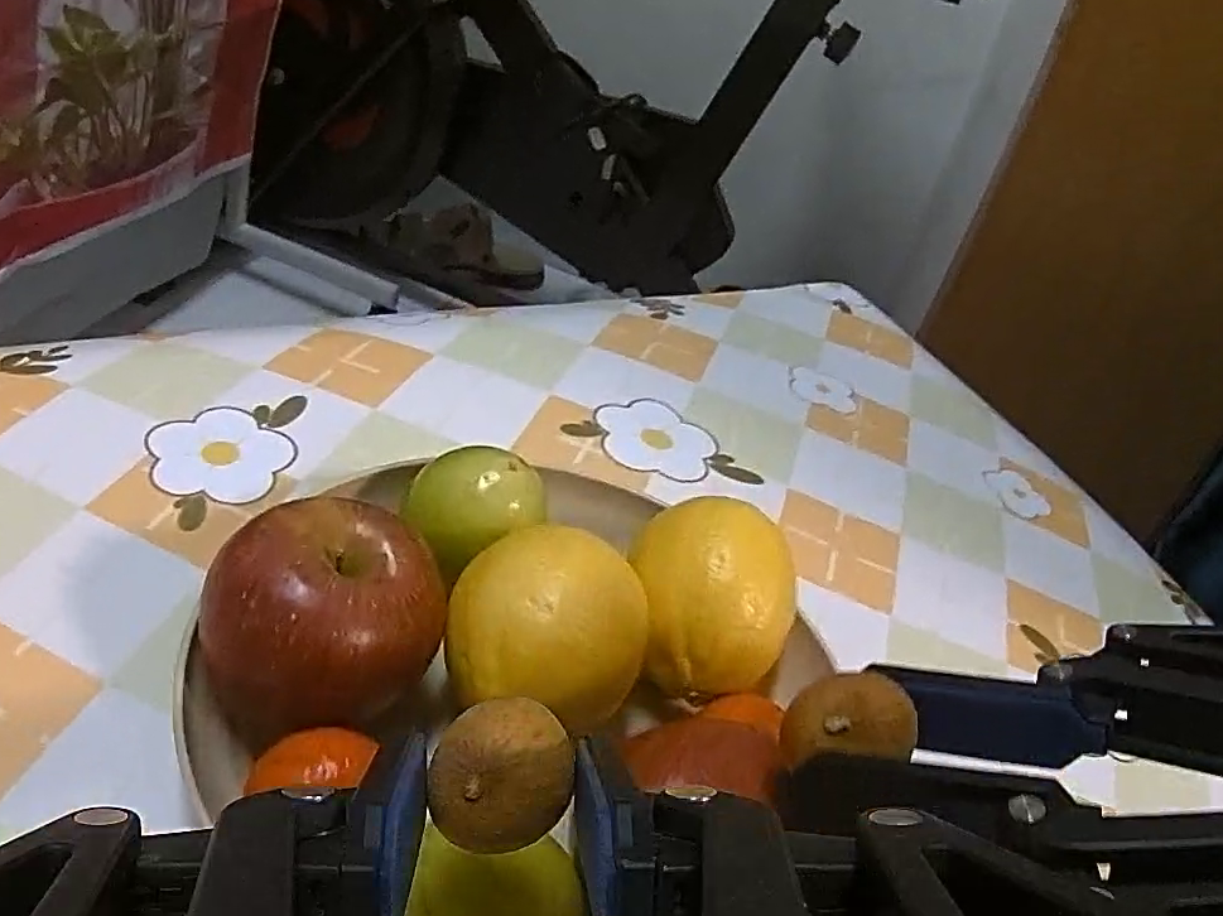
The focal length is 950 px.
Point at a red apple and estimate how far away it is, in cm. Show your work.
Pixel: (322, 617)
Opposite edges: (198, 641), (445, 591)
Span in the image = sqrt((445 - 198)^2 + (641 - 591)^2) = 252 px
Actual span ≈ 6.4 cm
Depth = focal length * actual span / span in the image = 950 * 6.4 / 252 = 24.1 cm
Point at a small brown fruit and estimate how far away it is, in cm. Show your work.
Pixel: (500, 774)
Opposite edges: (501, 699), (501, 853)
Span in the image = 853 - 699 = 154 px
Actual span ≈ 2.6 cm
Depth = focal length * actual span / span in the image = 950 * 2.6 / 154 = 16.0 cm
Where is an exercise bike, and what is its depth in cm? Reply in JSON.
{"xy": [578, 93], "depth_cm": 90.1}
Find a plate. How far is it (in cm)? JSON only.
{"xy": [196, 685], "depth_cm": 23.5}
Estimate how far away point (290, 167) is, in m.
1.289
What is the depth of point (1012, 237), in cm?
70.2
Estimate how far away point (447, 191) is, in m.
1.387
